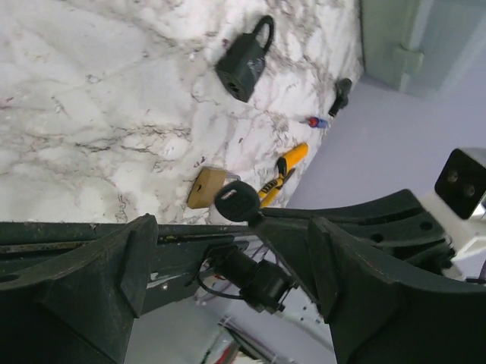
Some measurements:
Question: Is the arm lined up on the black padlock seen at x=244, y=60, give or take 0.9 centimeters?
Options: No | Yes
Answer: No

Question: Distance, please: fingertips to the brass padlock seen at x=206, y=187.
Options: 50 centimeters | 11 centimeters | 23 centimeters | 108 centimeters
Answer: 23 centimeters

